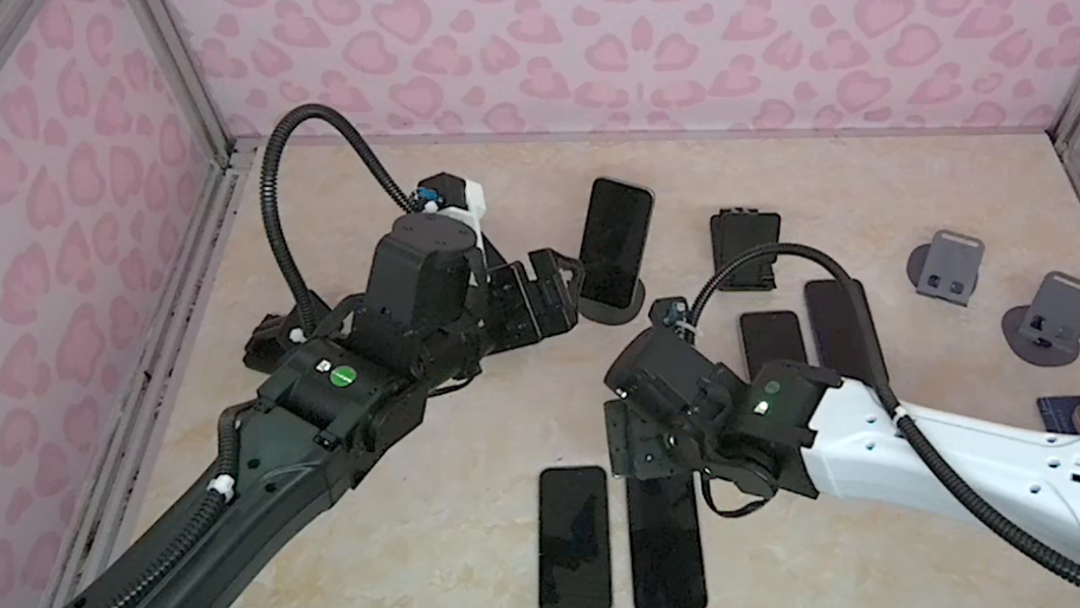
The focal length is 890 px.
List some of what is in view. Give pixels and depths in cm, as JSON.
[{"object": "centre green phone on stand", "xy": [574, 579], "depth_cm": 84.5}, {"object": "purple phone on folding stand", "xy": [673, 575], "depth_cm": 84.5}, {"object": "back middle green phone", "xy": [618, 230], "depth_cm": 99.5}, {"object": "blue phone", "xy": [768, 336], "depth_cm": 103.2}, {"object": "round stand", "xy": [1049, 331], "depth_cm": 98.0}, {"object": "silver front left phone", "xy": [835, 315], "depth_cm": 104.7}]
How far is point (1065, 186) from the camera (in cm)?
119.2
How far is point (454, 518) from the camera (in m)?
0.894
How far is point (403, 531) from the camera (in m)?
0.885
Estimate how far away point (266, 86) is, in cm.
118.9
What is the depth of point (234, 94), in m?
1.198
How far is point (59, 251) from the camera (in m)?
0.926
